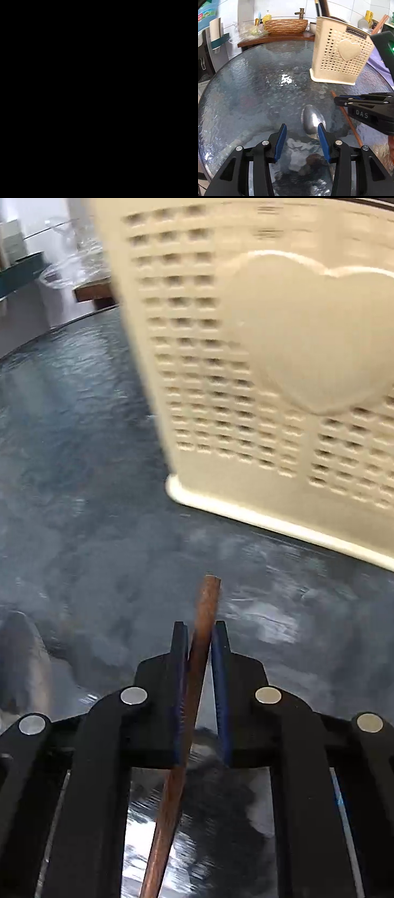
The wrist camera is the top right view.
the spot at (230, 70) depth value: 263 mm
the spot at (335, 152) vs the spot at (305, 117) farther: the spot at (305, 117)
the spot at (369, 135) / the spot at (286, 167) distance: 167 mm
the spot at (286, 167) distance from viewpoint: 104 mm
real distance the spot at (230, 70) to the spot at (335, 152): 367 mm
the spot at (360, 41)–the spot at (240, 98) distance: 289 mm
farthest of the spot at (369, 135) and the spot at (240, 98): the spot at (240, 98)
